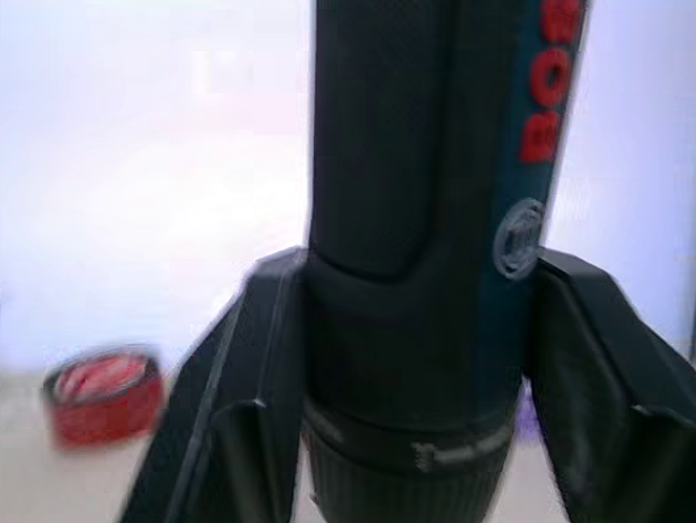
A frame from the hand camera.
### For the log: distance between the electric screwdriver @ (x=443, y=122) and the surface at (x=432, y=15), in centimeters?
Best guess: 1.3 cm.

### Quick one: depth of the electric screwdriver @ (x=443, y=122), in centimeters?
Close to 6.1 cm.

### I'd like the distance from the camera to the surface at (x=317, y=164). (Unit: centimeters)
The camera is 7.6 cm from the surface at (x=317, y=164).

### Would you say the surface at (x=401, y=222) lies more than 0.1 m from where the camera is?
no

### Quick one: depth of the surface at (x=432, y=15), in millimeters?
It's roughly 58 mm from the lens.

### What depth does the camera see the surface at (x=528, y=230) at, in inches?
Maybe 2.8 in.

